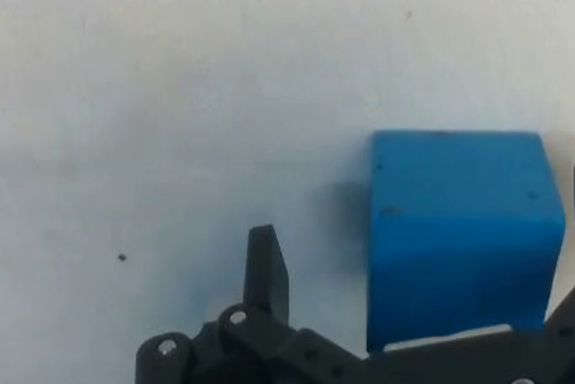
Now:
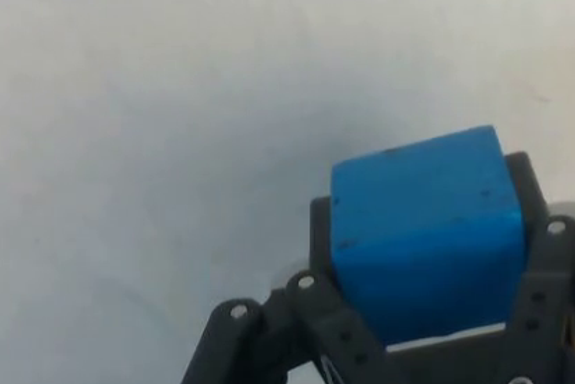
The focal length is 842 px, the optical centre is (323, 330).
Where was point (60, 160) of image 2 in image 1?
hidden
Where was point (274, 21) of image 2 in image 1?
hidden
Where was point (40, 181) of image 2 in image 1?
out of view
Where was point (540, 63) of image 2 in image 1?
out of view
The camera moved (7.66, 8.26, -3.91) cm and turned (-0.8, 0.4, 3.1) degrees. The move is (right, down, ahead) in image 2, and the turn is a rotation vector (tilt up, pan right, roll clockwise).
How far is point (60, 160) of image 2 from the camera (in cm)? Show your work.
In image 1: hidden, so can't triangulate
Depth by eye ≈ 35.6 cm
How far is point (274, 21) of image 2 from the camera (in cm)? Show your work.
In image 1: hidden, so can't triangulate
Depth by eye ≈ 31.9 cm
